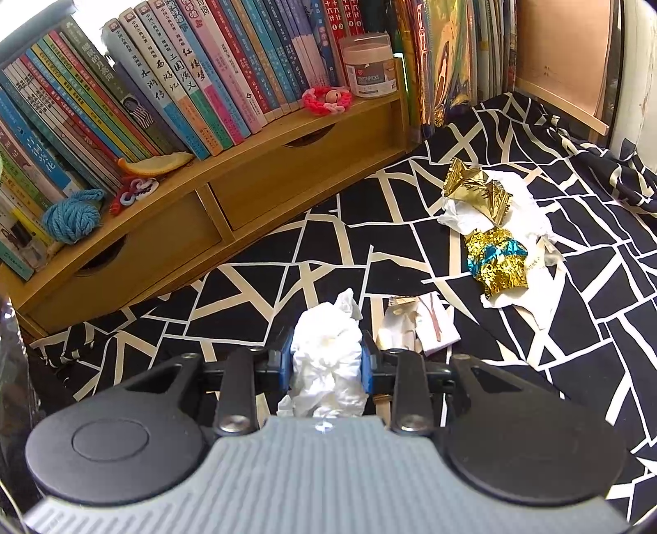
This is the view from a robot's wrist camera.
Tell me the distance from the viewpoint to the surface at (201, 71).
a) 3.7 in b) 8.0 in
b

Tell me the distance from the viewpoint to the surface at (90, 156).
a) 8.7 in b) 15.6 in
a

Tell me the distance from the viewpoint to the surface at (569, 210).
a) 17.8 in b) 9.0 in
b

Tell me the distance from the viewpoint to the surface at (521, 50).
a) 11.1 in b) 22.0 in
a

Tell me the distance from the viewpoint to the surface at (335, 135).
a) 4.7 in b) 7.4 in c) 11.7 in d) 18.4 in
c

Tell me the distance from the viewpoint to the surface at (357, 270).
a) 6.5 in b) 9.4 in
b

